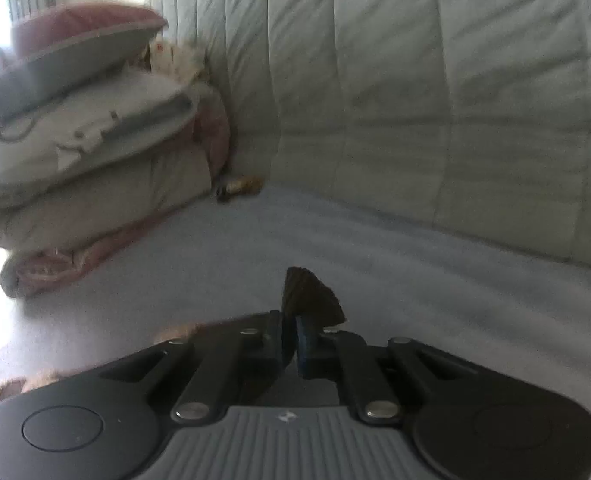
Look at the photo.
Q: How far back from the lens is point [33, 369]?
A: 32.7 centimeters.
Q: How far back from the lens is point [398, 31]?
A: 27.5 centimeters.
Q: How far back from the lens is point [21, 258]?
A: 38.7 centimeters.
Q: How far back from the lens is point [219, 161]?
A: 61.0 centimeters.
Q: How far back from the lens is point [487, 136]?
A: 24.8 centimeters.
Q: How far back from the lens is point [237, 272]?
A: 39.6 centimeters.
